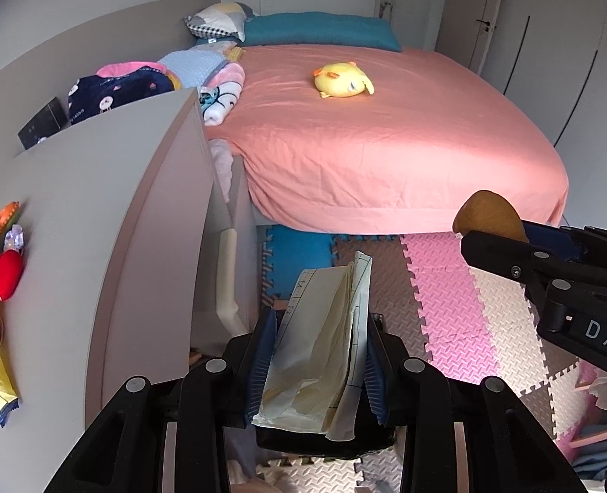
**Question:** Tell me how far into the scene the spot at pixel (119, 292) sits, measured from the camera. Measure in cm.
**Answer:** I'd estimate 15.8 cm.

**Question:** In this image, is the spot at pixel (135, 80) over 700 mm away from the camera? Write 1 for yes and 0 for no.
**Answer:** 0

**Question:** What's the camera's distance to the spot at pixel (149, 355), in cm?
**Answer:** 18.8 cm.

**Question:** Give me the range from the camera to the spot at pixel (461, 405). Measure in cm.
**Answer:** The depth is 5.8 cm.

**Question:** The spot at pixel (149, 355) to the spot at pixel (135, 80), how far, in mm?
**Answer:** My estimate is 586 mm.

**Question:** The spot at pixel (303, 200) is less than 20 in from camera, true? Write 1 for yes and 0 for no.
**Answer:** 0

